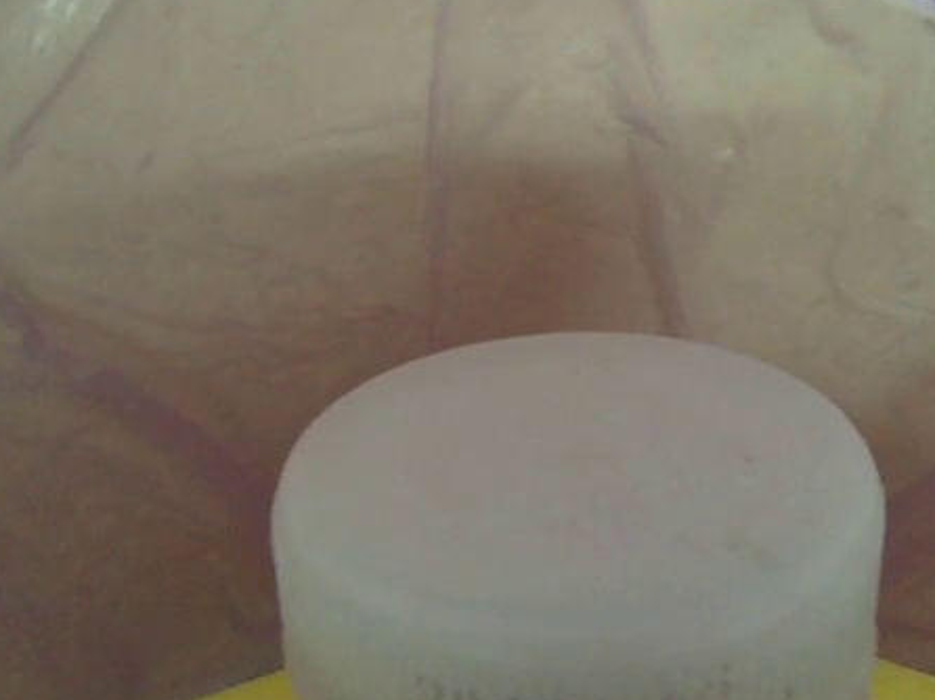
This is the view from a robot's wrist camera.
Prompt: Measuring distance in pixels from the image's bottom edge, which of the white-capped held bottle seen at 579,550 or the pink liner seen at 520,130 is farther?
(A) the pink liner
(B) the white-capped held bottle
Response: A

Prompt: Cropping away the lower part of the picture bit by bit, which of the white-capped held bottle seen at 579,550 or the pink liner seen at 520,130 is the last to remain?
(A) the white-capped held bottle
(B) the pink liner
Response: B

